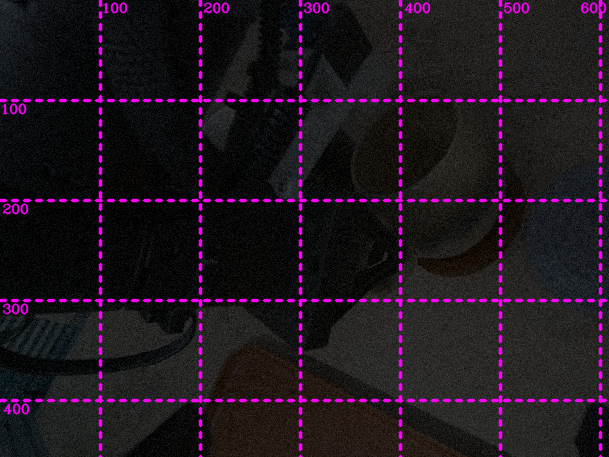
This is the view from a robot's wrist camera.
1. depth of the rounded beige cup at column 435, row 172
Somewhere near 20.7cm.
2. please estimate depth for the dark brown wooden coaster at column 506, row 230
25.9cm or so.
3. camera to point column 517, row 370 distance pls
Roughly 23.1cm from the viewpoint.
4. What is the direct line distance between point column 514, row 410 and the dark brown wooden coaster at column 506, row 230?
Just about 11.4cm.
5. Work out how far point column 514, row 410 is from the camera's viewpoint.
Maybe 22.4cm.
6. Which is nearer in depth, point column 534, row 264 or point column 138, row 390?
Looks like point column 534, row 264.
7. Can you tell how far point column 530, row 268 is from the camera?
It's roughly 24.7cm from the lens.
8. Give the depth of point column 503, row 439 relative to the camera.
It's 22.4cm away.
